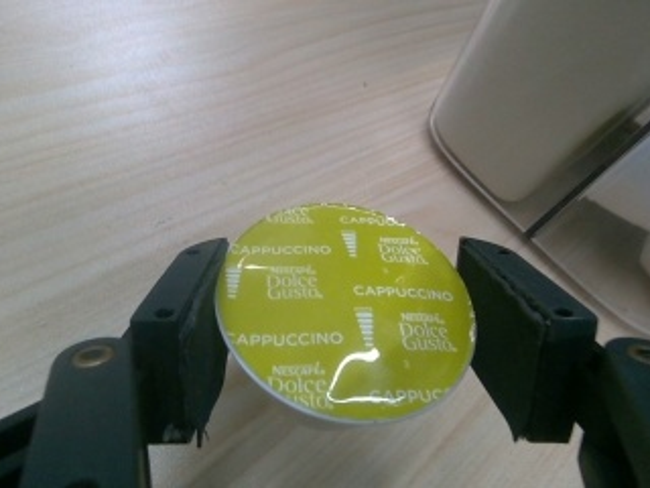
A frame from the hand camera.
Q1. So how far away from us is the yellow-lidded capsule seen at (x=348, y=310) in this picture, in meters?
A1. 0.078m or so.

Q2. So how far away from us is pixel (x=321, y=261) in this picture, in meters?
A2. 0.084m or so.

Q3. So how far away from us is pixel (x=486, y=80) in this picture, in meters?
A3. 0.178m or so.

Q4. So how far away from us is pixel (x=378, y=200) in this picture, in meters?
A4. 0.186m or so.

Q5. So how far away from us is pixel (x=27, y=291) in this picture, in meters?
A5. 0.127m or so.

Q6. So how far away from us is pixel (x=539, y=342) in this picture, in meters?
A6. 0.071m or so.

